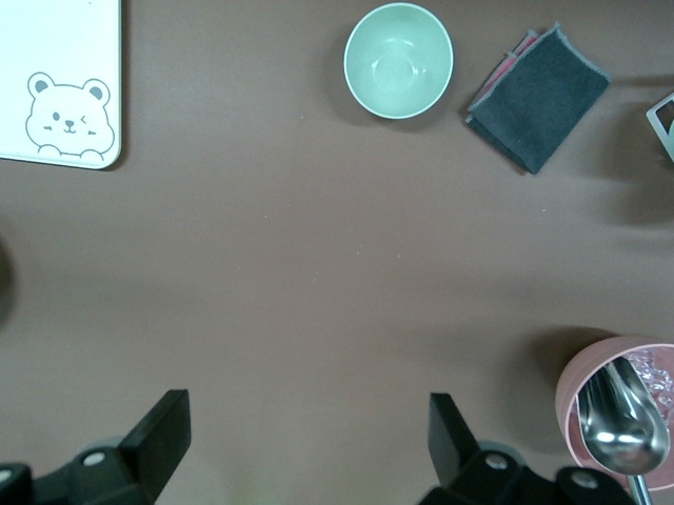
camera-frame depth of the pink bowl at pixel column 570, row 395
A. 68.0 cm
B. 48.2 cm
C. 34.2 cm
B. 48.2 cm
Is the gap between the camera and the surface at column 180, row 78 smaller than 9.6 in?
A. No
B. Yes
A. No
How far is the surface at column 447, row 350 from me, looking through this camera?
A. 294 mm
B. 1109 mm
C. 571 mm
C. 571 mm
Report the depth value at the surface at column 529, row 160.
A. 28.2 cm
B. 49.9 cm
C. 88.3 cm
B. 49.9 cm
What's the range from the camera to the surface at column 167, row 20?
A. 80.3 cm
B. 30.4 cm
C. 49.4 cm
C. 49.4 cm
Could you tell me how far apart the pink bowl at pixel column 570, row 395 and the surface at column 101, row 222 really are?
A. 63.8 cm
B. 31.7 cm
A. 63.8 cm
